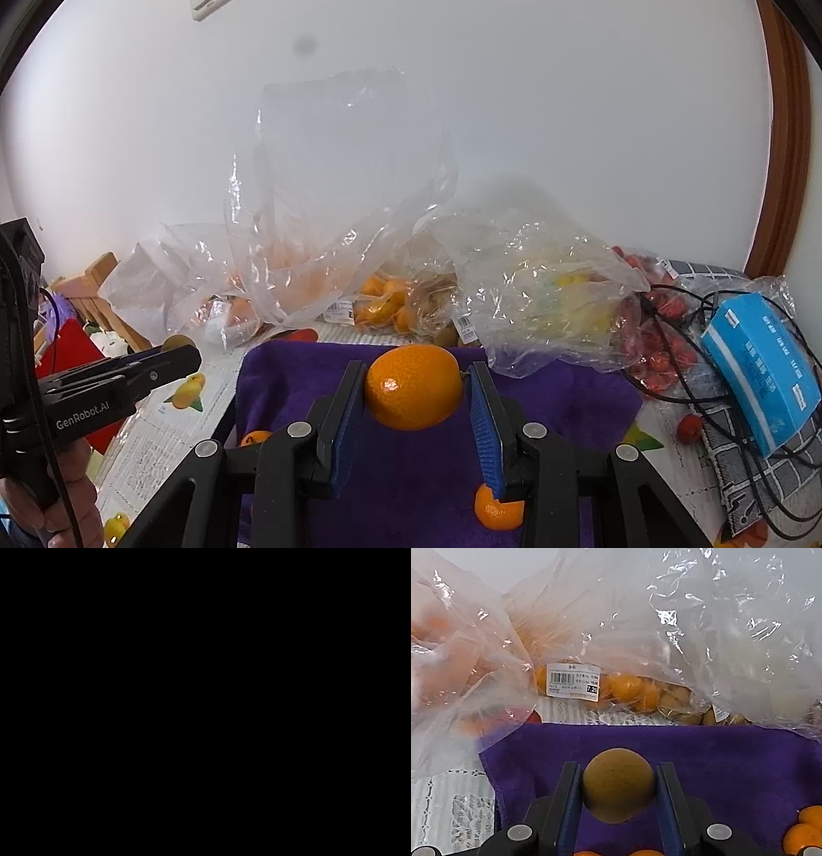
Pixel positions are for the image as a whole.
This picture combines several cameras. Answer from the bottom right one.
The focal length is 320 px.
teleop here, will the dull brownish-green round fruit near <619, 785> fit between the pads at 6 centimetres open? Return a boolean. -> True
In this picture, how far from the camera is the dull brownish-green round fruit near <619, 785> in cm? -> Roughly 10.4 centimetres.
